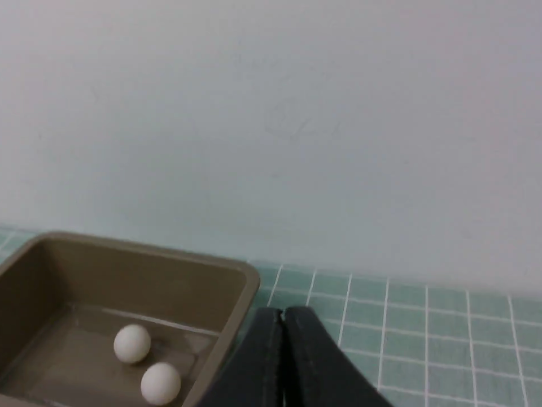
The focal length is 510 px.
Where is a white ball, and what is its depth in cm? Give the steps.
Position in the image: (133, 341)
Edge pixels: (132, 324), (132, 362)
Size in the image = 362 - 324 = 38 px
True size: about 4.2 cm
Depth = focal length * true size / size in the image = 510 * 4.2 / 38 = 56.4 cm
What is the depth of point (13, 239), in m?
0.821
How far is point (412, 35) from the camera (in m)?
0.483
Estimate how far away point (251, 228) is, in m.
0.692
